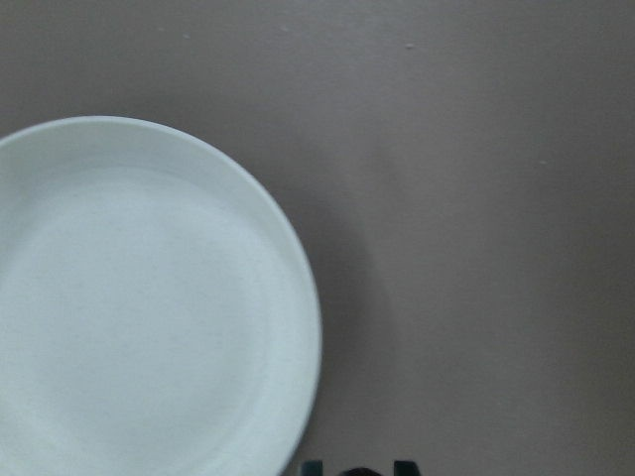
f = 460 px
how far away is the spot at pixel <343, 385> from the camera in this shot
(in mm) Around 226 millimeters.
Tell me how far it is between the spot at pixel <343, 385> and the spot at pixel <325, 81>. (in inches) Around 6.2 inches.
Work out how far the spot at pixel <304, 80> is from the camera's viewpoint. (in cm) Around 24.3 centimeters.
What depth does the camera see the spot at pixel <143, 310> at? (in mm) Around 226 millimeters.
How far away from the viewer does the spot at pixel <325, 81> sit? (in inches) Around 9.6 inches.
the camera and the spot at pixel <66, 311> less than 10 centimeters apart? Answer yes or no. No.
